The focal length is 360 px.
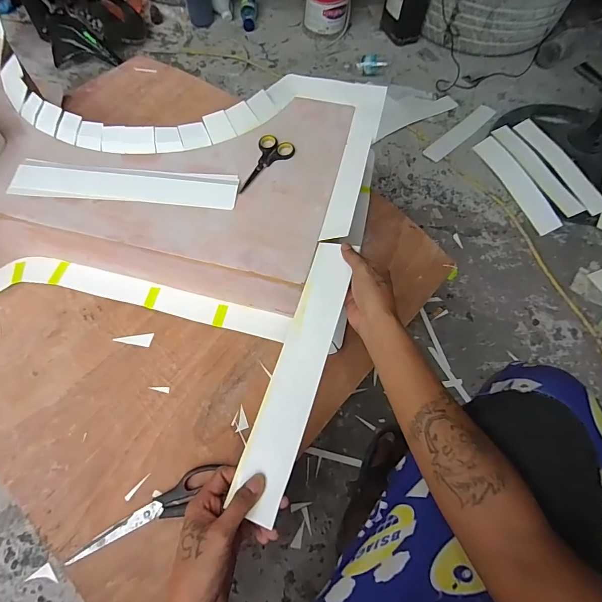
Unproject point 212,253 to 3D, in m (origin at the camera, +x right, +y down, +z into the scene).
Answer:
(-0.132, -0.071, 0.535)

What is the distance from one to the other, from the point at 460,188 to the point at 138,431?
42.86 inches

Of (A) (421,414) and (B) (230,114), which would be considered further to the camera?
(B) (230,114)

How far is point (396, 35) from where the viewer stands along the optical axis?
4.618 ft

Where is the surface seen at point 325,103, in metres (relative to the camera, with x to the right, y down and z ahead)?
(0.044, -0.372, 0.680)

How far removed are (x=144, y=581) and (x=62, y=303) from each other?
1.477ft

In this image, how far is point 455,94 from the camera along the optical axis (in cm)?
132.3

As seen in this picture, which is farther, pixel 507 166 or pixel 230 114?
pixel 507 166

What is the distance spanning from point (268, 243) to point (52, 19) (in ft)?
4.408

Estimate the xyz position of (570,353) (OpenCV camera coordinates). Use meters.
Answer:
(0.645, 0.126, 0.909)

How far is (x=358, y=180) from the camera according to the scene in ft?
1.887

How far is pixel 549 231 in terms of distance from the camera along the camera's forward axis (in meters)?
1.068

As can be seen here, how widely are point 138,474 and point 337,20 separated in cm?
160.7

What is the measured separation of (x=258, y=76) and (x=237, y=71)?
0.089 m

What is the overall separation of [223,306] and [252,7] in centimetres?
141.0

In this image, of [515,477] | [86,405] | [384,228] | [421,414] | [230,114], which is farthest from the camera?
[384,228]

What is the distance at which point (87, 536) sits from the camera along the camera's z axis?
1.580ft

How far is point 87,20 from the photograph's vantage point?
3.963 feet

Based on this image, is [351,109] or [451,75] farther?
[451,75]

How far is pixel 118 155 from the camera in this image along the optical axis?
60.1 centimetres

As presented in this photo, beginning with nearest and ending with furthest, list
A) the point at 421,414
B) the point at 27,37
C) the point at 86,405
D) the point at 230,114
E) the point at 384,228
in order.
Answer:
the point at 421,414 < the point at 86,405 < the point at 230,114 < the point at 384,228 < the point at 27,37

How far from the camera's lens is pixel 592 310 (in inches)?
38.09

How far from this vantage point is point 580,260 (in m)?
1.037
